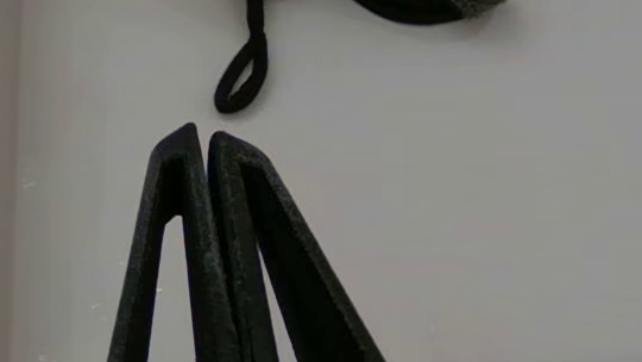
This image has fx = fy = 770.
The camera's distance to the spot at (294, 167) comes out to 31.1 centimetres.
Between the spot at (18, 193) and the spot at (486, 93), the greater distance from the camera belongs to the spot at (486, 93).
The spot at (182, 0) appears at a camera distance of 34.7 centimetres.
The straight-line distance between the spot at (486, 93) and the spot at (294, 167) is 9.0 centimetres.
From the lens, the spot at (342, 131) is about 32.3 centimetres away.
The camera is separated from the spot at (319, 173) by 31.1 centimetres.
